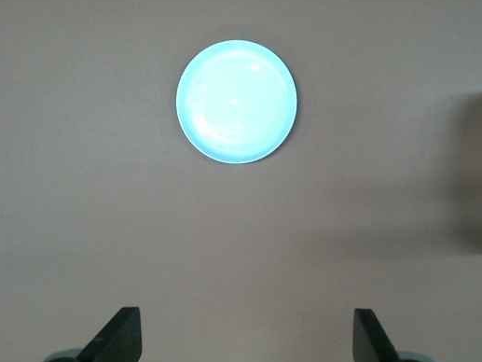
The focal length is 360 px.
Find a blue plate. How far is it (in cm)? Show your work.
Pixel: (236, 99)
Endpoints: (193, 58), (279, 144)
Span in pixels = √((279 − 193)² + (144 − 58)²) = 122 px
Physical span ≈ 18.6 cm
Distance = focal length × physical span / span in pixels = 360 × 18.6 / 122 = 54.9 cm
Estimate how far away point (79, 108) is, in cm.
58.1
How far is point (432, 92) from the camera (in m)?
0.560
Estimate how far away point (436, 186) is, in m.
0.575
